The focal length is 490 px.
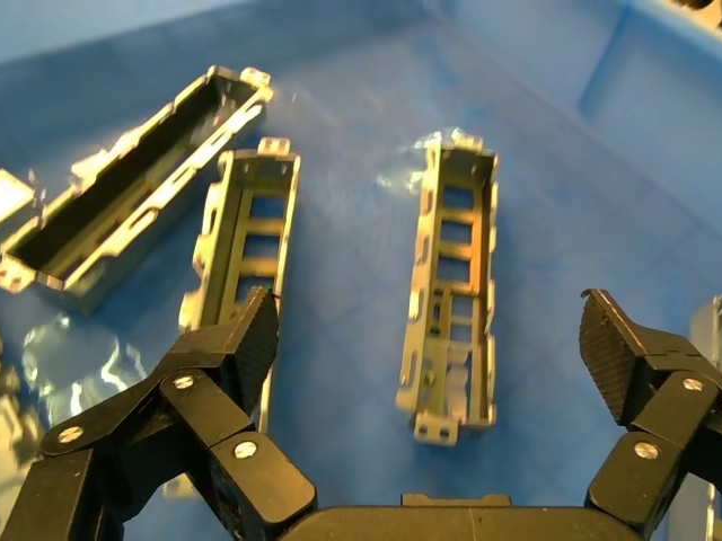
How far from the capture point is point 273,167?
0.225 meters

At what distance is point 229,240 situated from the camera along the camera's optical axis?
211 millimetres

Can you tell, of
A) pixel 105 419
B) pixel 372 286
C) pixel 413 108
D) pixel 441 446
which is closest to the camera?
pixel 105 419

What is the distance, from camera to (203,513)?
0.163m

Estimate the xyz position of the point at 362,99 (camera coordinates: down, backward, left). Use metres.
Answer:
(-0.094, -0.273, -0.001)

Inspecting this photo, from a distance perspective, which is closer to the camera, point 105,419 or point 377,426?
point 105,419

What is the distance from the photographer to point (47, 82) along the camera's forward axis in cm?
26.0

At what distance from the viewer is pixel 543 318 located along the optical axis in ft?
0.675

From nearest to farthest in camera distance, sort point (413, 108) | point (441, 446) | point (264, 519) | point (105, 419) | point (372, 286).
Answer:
point (264, 519) → point (105, 419) → point (441, 446) → point (372, 286) → point (413, 108)

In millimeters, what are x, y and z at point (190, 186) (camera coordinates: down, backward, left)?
(-36, -219, 73)

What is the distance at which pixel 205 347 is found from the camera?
0.391ft

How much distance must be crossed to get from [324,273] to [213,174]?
7.1cm

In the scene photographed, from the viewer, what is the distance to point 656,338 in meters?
0.116

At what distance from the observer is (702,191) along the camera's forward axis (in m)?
0.226

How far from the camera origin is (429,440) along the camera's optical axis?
16.6 cm

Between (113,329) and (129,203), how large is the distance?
0.182ft

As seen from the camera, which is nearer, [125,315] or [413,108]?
[125,315]

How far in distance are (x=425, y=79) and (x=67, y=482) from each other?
0.263m

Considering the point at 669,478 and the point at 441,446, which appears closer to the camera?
the point at 669,478

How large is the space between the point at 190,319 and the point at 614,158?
223 millimetres

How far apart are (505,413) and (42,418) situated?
6.45 inches

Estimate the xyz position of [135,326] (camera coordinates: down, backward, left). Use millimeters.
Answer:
(22, -197, 86)

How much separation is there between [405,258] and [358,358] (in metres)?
0.053
